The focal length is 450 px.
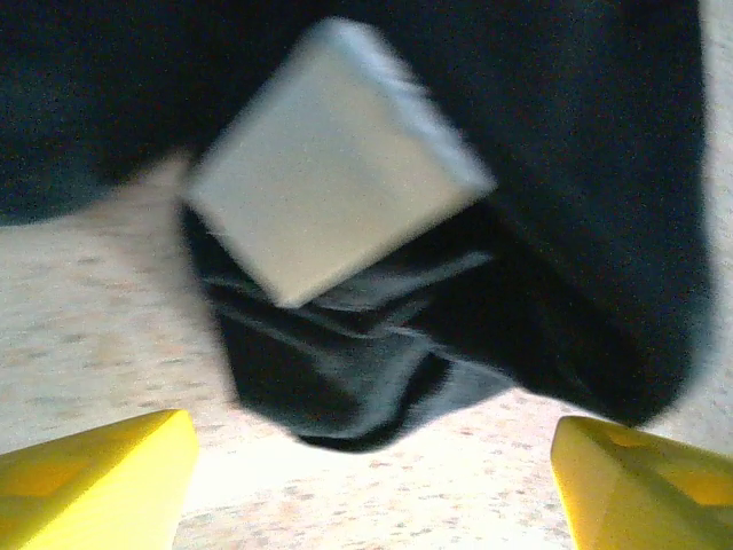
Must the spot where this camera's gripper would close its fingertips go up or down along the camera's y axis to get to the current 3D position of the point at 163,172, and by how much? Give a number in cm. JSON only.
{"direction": "up", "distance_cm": 6.2}

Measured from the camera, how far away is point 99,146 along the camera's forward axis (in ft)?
0.369

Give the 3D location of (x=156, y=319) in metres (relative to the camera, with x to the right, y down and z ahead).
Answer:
(-0.058, 0.012, 0.123)

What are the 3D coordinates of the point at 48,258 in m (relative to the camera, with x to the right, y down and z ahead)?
(-0.081, -0.004, 0.112)

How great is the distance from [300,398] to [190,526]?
5.5cm

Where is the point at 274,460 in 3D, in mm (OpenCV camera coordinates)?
(-29, 59, 141)

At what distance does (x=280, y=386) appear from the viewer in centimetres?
12.2

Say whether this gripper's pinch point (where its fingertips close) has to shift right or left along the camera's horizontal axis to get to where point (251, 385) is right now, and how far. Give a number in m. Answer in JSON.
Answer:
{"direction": "left", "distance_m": 0.033}

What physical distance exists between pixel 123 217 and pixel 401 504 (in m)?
0.134

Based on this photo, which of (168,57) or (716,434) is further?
(716,434)

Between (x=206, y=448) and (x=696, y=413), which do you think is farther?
(x=696, y=413)

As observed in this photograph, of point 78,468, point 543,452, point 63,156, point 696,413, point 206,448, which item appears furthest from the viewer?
point 696,413

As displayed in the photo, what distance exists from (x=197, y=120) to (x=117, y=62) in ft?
0.075

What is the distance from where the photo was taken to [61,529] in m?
0.056

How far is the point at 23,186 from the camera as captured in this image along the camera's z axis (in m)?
0.106

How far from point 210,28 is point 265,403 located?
0.342 feet

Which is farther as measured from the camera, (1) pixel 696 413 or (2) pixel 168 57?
(1) pixel 696 413

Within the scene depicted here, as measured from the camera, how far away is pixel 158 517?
0.081 meters

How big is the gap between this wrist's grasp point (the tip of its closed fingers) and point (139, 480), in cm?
4.4

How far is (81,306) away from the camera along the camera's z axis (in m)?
0.116

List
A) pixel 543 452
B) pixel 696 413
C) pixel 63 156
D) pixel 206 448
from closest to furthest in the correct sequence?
pixel 63 156 < pixel 206 448 < pixel 543 452 < pixel 696 413

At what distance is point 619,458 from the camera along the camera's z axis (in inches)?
2.78

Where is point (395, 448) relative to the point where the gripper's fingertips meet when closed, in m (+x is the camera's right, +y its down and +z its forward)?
(0.009, 0.028, 0.066)

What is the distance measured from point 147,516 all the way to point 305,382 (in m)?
0.051

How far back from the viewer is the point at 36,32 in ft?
0.344

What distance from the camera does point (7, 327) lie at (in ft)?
0.359

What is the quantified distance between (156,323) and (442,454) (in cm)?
11.2
